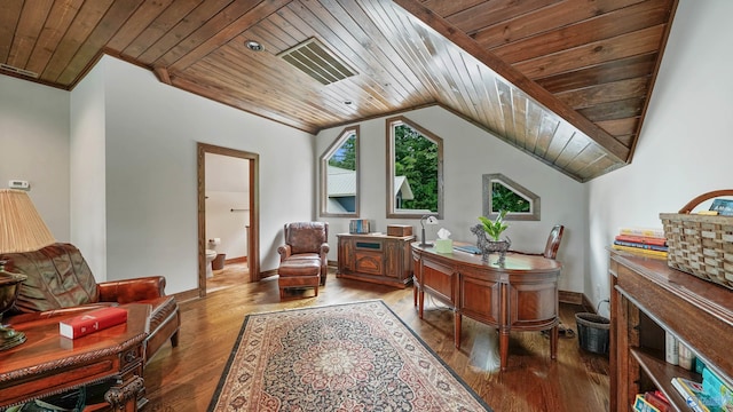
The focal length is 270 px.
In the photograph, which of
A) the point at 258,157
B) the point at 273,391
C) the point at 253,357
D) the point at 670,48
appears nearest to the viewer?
the point at 670,48

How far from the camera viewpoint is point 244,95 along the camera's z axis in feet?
12.6

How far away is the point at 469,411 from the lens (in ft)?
5.13

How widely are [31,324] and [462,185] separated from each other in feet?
13.8

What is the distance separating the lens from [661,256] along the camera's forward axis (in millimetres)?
1132

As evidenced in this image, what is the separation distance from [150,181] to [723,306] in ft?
13.9

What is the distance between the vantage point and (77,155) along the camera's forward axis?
3334 mm

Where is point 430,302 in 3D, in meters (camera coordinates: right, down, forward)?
(0.80, 1.22, 3.35)

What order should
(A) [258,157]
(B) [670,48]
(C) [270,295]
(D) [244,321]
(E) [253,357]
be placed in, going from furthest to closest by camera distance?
(A) [258,157] → (C) [270,295] → (D) [244,321] → (E) [253,357] → (B) [670,48]

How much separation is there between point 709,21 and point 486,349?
233 cm

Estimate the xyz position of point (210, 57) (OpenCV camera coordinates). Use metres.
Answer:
(-1.70, -1.61, 2.88)

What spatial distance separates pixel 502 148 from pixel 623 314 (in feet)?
9.40

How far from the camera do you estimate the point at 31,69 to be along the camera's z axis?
304 cm

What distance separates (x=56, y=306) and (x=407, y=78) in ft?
12.2

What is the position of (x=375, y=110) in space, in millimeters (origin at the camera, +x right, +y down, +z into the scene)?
(145, -1618, 4488)

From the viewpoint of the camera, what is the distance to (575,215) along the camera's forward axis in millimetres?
3277

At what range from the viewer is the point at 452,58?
2.01 metres

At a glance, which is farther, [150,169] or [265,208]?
[265,208]

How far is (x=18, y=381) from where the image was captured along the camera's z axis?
939 millimetres

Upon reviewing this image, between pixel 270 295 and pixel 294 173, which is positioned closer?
pixel 270 295

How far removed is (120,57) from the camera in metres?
2.87

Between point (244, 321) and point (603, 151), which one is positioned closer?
point (603, 151)

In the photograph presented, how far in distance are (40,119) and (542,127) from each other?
5.69 metres
